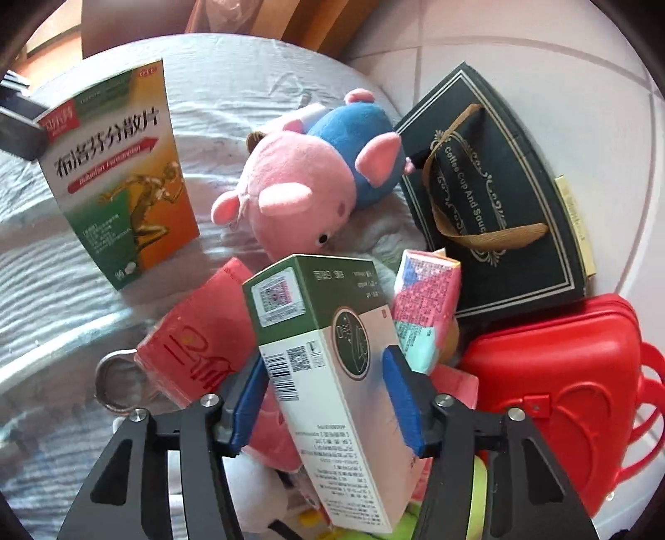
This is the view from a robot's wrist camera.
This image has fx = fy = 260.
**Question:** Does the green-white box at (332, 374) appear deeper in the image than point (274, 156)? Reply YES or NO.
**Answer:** NO

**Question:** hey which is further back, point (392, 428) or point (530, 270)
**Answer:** point (530, 270)

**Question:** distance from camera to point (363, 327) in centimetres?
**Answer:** 11.3

